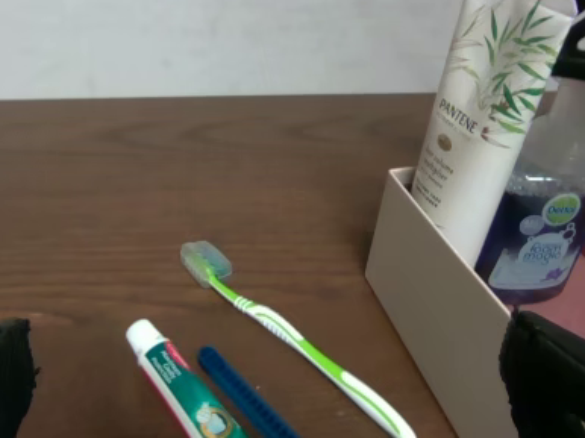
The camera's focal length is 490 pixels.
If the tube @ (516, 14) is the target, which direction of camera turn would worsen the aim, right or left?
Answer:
Left
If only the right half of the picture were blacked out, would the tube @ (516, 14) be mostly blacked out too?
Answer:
Yes
